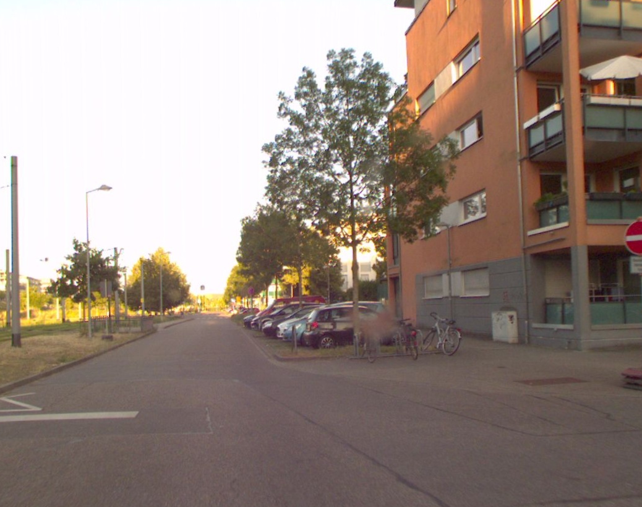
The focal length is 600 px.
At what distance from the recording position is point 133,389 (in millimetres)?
10997

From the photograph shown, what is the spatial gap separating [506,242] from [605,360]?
22.6 feet

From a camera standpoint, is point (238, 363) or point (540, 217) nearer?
point (238, 363)

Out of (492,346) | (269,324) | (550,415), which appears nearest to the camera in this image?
(550,415)

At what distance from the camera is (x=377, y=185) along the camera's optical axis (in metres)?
18.6

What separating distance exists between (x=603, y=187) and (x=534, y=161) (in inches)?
100

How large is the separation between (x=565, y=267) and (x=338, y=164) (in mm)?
8202

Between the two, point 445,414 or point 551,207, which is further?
point 551,207

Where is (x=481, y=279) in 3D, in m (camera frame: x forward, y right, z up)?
(23.54, 5.69, -1.03)

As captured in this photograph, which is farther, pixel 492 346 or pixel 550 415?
pixel 492 346

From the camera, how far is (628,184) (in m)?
21.3

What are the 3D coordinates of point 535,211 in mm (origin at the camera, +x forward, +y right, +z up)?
(19856, 6348, 1215)

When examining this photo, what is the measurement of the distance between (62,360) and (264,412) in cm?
1135

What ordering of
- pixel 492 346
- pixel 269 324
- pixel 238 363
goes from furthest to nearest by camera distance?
pixel 269 324 > pixel 492 346 > pixel 238 363

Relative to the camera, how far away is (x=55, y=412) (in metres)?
8.53

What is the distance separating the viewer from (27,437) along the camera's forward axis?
6.83 m

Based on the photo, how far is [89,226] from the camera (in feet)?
90.4

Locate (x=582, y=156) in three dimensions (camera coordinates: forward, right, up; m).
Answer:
(17.55, 6.76, 2.48)

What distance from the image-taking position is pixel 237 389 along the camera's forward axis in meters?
11.2

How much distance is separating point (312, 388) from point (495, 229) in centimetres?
1260

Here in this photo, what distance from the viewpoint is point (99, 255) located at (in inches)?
1207

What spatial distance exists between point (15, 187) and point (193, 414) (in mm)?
18034

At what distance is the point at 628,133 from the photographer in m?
18.2
